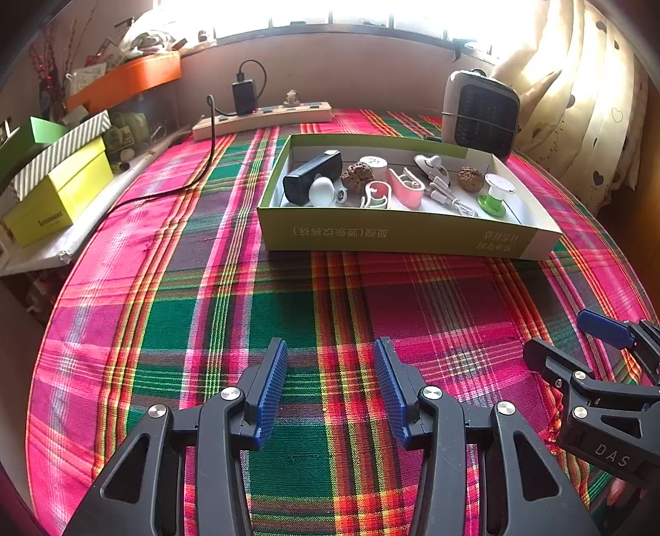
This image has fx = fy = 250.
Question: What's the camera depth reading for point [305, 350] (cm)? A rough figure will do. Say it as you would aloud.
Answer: thirteen centimetres

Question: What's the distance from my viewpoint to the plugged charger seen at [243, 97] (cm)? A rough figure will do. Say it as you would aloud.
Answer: thirty-four centimetres

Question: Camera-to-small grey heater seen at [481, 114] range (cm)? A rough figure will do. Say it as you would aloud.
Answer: twenty-four centimetres

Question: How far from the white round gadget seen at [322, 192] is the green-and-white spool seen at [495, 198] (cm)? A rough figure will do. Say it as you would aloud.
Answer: seventeen centimetres

